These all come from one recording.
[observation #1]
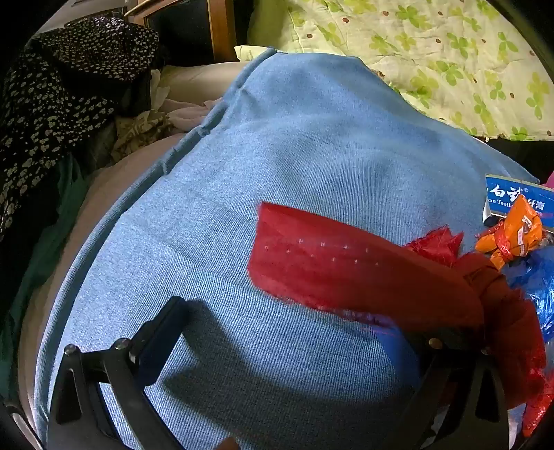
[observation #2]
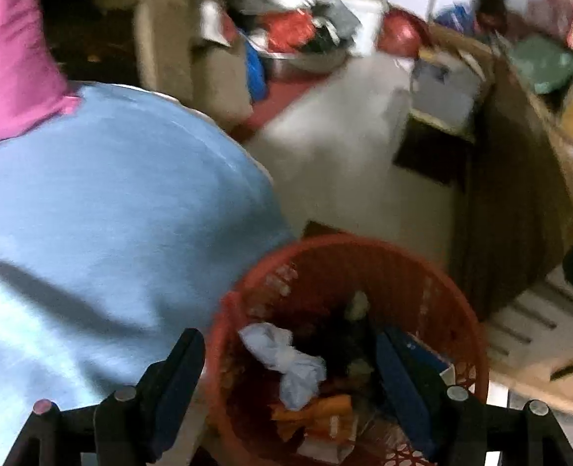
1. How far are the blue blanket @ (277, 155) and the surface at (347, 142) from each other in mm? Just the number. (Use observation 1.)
85
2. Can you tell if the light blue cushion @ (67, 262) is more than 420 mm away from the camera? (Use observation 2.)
No.
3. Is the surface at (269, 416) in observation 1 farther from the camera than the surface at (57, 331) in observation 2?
No.
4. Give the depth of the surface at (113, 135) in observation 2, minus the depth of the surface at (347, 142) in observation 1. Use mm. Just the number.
48
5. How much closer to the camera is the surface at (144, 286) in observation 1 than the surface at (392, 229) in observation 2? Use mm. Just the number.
627
